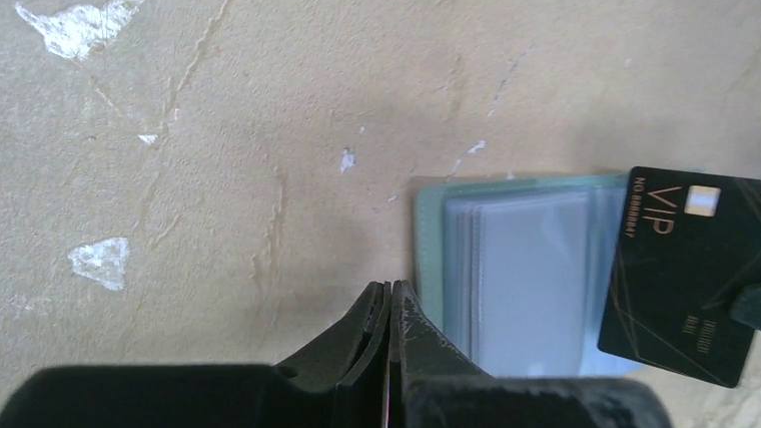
Question: Could you tell me how long the black credit card located at (706, 222) is in the real world?
Answer: approximately 0.081 metres

Question: Depth estimate for the black credit card located at (706, 222), please.
Answer: approximately 0.160 metres

